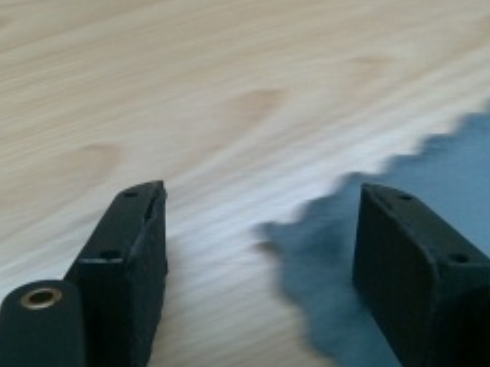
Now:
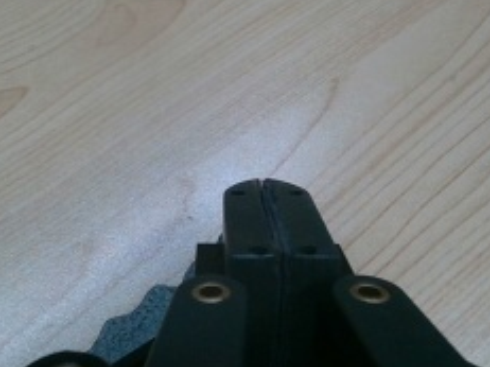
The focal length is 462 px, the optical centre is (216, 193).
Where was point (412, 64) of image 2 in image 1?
out of view
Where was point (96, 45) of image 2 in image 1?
out of view
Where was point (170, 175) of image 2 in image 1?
out of view
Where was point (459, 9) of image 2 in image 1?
out of view
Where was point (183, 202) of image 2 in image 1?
out of view
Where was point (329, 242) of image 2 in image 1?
on the gripper
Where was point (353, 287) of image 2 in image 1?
on the gripper
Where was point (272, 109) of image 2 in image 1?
out of view
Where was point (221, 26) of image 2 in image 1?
out of view
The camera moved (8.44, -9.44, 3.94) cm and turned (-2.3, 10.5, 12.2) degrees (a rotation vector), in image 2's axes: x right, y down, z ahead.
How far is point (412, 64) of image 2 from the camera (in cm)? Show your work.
In image 1: out of view, so can't triangulate
Estimated depth ~ 16.5 cm
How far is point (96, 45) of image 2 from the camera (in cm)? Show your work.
In image 1: out of view, so can't triangulate
Estimated depth ~ 15.8 cm
